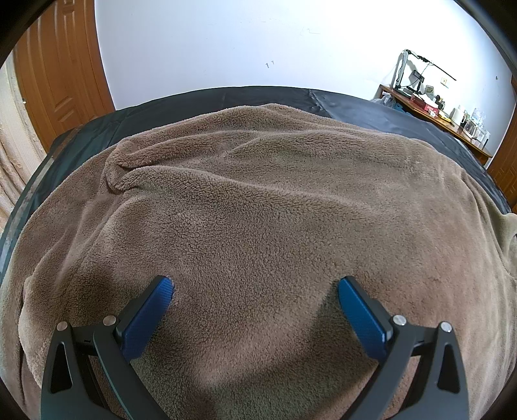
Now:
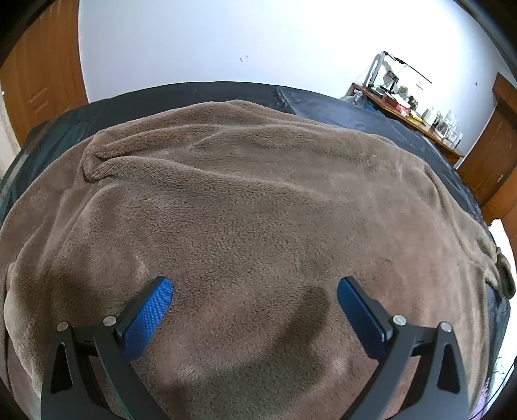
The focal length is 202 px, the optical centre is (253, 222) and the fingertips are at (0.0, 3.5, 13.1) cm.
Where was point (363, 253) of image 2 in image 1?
[413, 273]
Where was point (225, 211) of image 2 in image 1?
[267, 229]
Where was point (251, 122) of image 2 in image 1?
[289, 127]
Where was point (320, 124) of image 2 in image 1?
[360, 128]
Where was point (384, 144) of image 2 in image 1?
[425, 149]
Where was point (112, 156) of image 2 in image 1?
[138, 165]
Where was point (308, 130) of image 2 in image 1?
[350, 135]
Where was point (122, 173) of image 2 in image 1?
[149, 185]
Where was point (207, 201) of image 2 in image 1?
[246, 217]
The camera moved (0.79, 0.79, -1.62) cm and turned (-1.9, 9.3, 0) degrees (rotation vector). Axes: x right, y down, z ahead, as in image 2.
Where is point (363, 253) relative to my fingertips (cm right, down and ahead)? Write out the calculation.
Same point in image 1: (413, 273)
Lens distortion: too large to triangulate
Depth by eye ≈ 13.7 cm
Right of the camera ≈ 8.4 cm
Down from the camera ≈ 2.3 cm
Offset = (right, down, depth) − fingertips = (8.4, 2.3, 13.7) − (0.0, 3.5, 13.1) = (8.4, -1.2, 0.6) cm
Between the fingers? no
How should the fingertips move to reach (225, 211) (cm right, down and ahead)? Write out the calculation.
Same point in image 1: (267, 229)
Lens distortion: small
With the camera's turn undone = (267, 229) rotated by (1.9, -9.3, 0) degrees = (234, 222)
Parallax in y = 222 − 211 = 11 px
Pixels from centre = 222 − 222 = 0 px
Depth = (focal length × move down − pixels from centre × move ahead) ÷ parallax = (202 × 0.79 − 0 × (-1.62)) ÷ 11 = (159.58 − 0) ÷ 11 = 159.58 ÷ 11 = 14.5 cm
Right of the camera = (x − centre x) × depth ÷ focal length = (225 − 253) × 14.5 ÷ 202 = -2.0 cm
Down from the camera = (y − centre y) × depth ÷ focal length = (211 − 222) × 14.5 ÷ 202 = -0.8 cm
Offset = (right, down, depth) − fingertips = (-2.0, -0.8, 14.5) − (0.0, 3.5, 13.1) = (-2.0, -4.3, 1.4) cm
Between the fingers? no
